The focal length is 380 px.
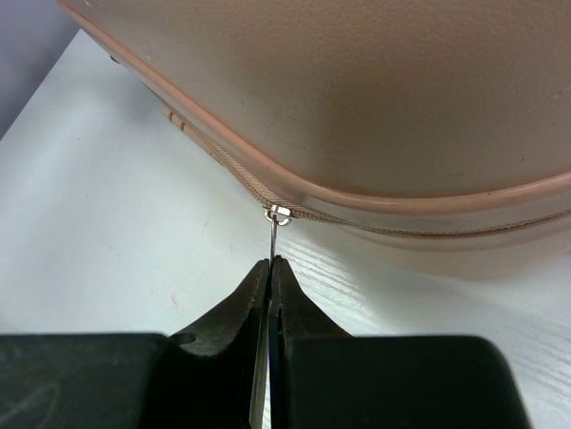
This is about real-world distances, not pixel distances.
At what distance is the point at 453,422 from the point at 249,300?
0.249ft

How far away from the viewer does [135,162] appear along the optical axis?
1.239 ft

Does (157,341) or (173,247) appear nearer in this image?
(157,341)

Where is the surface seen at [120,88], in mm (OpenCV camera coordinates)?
(-198, -151, 450)

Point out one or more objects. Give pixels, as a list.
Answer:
- woven peach zip track [241, 174]

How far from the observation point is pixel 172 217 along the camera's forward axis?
0.323 m

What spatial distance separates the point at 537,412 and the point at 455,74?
171mm

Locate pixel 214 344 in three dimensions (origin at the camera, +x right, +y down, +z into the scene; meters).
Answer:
(-0.013, 0.025, 0.071)

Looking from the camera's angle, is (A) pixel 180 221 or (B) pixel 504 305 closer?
(B) pixel 504 305

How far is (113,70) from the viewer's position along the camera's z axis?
0.477m

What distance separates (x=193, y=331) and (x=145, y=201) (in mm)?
291

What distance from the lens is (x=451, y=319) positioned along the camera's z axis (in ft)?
0.662

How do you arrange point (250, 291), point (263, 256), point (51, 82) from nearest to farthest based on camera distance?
point (250, 291) < point (263, 256) < point (51, 82)

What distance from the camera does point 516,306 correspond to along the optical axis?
0.627ft

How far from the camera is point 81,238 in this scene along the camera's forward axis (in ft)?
1.203

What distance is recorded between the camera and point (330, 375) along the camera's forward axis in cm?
3.1

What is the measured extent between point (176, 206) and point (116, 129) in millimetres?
158

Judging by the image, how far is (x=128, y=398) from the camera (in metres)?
0.029
